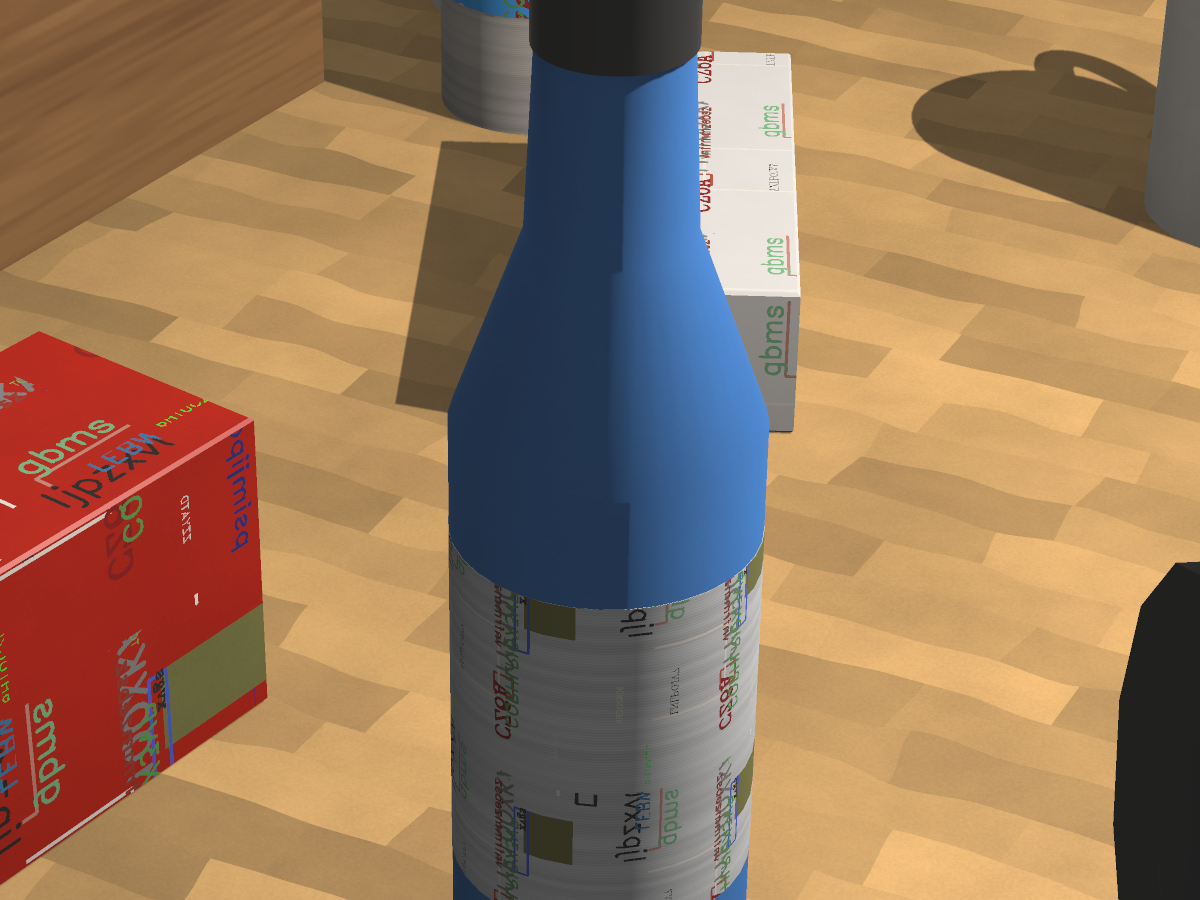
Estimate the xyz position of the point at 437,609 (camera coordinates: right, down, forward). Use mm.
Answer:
(-40, 39, 785)

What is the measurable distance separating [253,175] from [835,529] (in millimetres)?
261

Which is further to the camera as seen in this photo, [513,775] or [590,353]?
[513,775]

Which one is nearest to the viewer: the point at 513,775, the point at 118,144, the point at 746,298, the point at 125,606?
the point at 513,775

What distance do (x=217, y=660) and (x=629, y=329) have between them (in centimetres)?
20.3

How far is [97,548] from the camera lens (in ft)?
2.231

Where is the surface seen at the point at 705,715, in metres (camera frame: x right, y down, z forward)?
(0.020, 0.050, 0.601)

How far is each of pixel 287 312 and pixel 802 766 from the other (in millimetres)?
253

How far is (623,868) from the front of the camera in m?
0.611

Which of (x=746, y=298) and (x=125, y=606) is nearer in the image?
(x=125, y=606)

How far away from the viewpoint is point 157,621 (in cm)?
70.6

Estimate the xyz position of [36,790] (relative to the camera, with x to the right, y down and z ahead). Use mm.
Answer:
(-122, 74, 690)

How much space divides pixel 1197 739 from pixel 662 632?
120mm

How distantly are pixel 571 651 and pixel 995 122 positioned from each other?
1.588ft

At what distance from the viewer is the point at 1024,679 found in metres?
0.763

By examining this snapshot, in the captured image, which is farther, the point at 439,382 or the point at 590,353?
the point at 439,382

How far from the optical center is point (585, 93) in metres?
0.545

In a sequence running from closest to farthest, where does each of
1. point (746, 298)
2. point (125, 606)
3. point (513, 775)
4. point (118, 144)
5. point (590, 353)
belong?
point (590, 353)
point (513, 775)
point (125, 606)
point (746, 298)
point (118, 144)

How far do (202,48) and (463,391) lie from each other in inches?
16.80

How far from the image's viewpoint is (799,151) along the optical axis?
1008 millimetres

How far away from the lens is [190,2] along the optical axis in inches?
38.32

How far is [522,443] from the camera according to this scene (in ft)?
1.873

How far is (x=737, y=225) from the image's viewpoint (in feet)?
2.856
